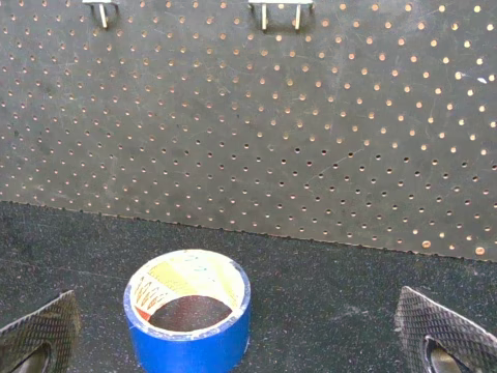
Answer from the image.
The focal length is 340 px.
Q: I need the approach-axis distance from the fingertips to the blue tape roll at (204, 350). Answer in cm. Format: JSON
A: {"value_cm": 7.3}
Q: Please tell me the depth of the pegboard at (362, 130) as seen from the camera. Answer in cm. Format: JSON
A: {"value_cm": 31.8}
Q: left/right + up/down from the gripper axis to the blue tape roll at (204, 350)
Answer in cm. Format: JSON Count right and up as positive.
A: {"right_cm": -2.4, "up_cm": -12.6}
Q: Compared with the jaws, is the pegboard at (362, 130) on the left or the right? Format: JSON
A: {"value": "right"}
